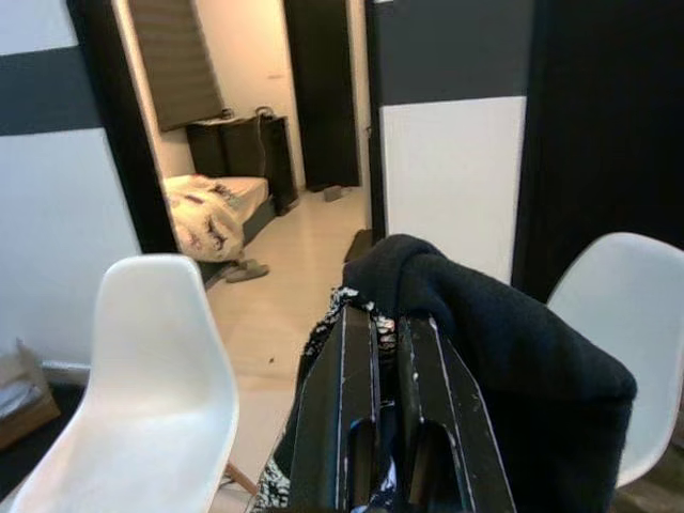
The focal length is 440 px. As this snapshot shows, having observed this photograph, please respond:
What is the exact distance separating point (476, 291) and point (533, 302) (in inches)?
0.61

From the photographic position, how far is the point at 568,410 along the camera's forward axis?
0.335ft

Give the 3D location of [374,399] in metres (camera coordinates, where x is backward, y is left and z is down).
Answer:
(-0.073, -0.005, 0.024)

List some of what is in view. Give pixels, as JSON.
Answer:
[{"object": "white chair", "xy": [139, 394]}]

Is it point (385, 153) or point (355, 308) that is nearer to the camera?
point (355, 308)

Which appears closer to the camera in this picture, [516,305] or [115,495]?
[516,305]

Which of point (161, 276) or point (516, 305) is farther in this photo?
point (161, 276)

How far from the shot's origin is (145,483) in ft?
2.876

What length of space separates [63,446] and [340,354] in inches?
43.97

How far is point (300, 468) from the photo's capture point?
67 millimetres

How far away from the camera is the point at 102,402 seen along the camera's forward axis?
997mm

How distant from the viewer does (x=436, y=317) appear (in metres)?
0.097

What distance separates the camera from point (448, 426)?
7.0 cm

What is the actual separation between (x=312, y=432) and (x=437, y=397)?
0.022 metres

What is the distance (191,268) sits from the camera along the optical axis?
0.983 meters

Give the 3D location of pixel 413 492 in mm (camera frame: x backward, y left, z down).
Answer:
(-74, -12, 40)

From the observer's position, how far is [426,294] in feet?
0.321

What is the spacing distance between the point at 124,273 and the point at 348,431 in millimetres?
1048
